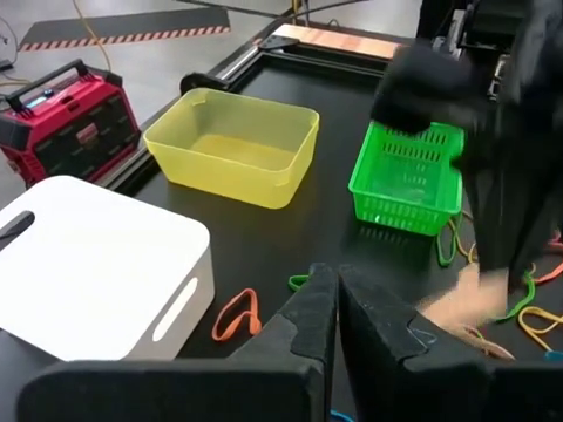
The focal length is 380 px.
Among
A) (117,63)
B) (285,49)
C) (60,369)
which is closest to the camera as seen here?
(60,369)

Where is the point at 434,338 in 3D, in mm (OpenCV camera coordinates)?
(26, 22, 63)

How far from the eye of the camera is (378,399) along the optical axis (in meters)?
0.07

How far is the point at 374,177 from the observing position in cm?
47.8

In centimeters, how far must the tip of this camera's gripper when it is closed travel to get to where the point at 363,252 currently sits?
30.4

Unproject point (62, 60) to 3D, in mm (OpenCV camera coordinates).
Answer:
(-1432, -990, 2565)

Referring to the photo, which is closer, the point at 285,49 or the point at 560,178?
the point at 560,178

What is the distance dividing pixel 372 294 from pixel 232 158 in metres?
0.45

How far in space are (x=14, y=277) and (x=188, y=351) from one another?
17.9cm

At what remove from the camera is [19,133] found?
1.40 meters

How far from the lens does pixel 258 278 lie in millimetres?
388

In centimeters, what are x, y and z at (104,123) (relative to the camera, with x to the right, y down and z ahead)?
(-75.4, -37.5, 167.0)

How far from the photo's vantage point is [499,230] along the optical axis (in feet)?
0.60

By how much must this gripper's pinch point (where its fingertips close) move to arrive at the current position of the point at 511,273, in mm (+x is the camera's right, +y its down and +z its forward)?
(98, 11, 72)

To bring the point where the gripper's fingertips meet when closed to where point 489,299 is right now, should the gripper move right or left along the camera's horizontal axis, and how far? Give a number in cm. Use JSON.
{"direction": "right", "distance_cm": 8.7}

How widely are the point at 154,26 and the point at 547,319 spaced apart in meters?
3.20

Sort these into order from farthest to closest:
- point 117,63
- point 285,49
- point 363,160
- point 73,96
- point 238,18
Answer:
point 238,18 → point 117,63 → point 73,96 → point 285,49 → point 363,160

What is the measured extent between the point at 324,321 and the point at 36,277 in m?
0.40

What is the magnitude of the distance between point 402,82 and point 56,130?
5.275 feet

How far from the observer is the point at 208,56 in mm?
2541

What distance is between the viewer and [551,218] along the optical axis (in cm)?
18.0

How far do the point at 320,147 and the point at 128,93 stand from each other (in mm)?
2052

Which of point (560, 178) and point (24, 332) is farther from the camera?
point (24, 332)

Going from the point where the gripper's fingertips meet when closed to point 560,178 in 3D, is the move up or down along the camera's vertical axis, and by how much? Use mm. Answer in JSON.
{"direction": "up", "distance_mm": 36}

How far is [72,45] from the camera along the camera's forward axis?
2.71 metres

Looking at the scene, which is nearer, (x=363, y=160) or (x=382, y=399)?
(x=382, y=399)

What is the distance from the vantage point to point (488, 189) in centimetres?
19.9
